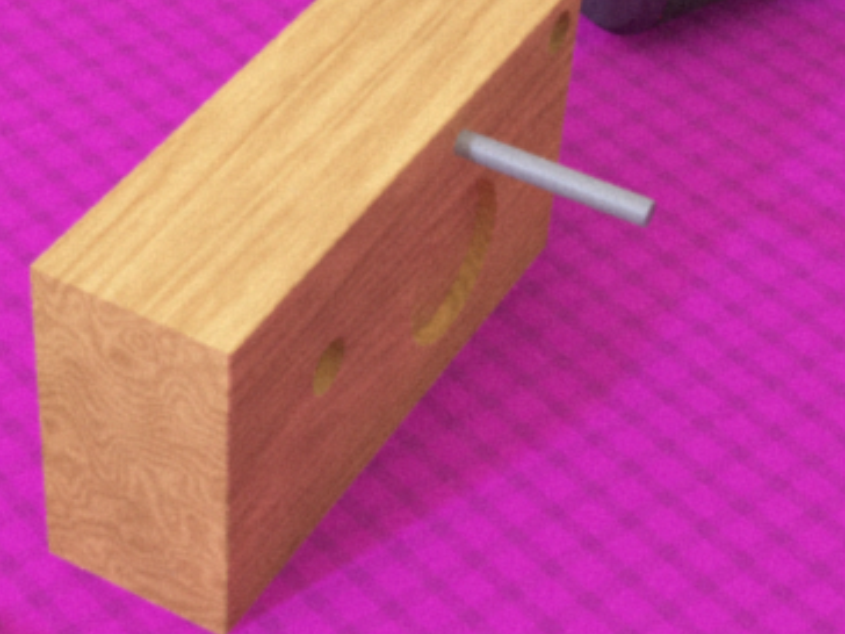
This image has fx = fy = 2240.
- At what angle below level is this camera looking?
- ~42 degrees
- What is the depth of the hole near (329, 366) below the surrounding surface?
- ~0.2 in
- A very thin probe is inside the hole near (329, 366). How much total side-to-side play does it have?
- ~0.5 in
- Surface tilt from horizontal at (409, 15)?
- ~0 degrees
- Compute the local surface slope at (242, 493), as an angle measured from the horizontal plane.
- ~90 degrees
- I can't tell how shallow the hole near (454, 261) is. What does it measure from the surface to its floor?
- ~0.2 in
